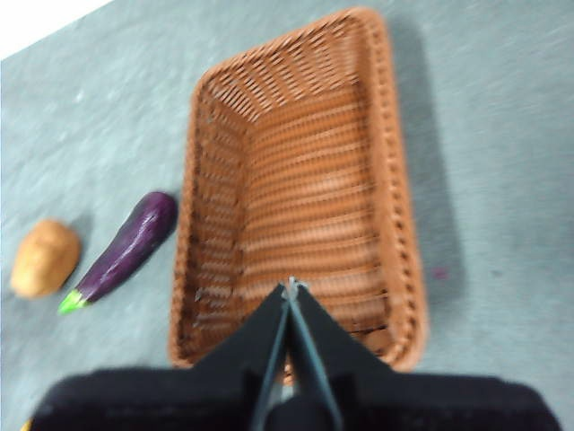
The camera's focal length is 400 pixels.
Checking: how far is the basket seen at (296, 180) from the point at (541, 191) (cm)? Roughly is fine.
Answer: The point at (541, 191) lies at a distance from the basket seen at (296, 180) of about 19cm.
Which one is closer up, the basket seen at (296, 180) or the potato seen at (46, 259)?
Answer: Between the potato seen at (46, 259) and the basket seen at (296, 180), the nearer to the camera turns out to be the basket.
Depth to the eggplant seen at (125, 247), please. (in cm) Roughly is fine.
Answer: The eggplant seen at (125, 247) lies at roughly 42cm from the camera.
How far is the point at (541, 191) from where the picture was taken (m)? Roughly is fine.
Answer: The range from the camera to the point at (541, 191) is 0.29m.
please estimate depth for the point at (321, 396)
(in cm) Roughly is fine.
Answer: The depth of the point at (321, 396) is 8cm.
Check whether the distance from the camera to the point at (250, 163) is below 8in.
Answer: No.
